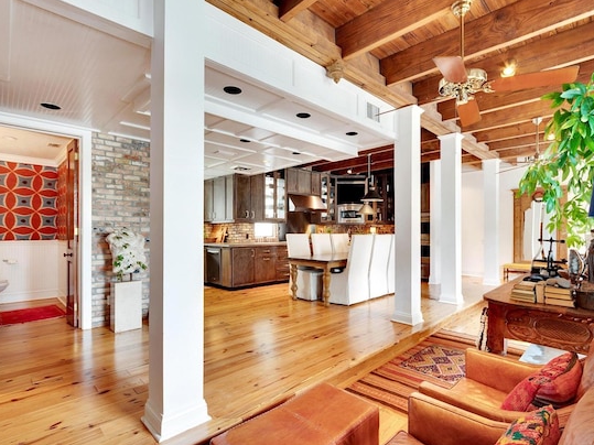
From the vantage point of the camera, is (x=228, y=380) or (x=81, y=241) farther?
(x=81, y=241)

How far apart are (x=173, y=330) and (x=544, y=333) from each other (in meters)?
2.34

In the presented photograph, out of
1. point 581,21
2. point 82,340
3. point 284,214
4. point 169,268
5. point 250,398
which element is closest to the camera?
point 169,268

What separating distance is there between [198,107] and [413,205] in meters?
2.86

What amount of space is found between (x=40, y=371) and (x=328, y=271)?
11.4 feet

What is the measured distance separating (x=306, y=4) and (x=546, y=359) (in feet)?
12.6

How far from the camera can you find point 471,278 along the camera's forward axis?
7.81m

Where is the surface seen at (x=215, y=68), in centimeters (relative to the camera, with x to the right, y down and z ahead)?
(-60, -115, 255)

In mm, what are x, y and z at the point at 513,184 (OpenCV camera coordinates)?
(5038, -885, 7627)

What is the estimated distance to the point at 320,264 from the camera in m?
5.15

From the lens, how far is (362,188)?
29.3 feet

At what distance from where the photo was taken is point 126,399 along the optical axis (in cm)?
238

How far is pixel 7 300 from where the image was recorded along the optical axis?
5411 mm

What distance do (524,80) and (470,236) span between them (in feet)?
20.8

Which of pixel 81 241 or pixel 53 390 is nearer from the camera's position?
pixel 53 390

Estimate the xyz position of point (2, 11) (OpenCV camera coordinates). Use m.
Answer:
(-1.61, -1.16, 1.92)

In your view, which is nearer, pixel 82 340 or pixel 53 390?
pixel 53 390

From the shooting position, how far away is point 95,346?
11.2 feet

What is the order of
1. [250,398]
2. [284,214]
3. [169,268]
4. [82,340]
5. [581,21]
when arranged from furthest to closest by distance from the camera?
[284,214] → [82,340] → [581,21] → [250,398] → [169,268]

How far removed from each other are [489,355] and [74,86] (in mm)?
3680

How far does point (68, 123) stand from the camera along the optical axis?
3.84m

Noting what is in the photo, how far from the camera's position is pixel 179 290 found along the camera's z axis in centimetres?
200

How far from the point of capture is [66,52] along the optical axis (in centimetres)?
235
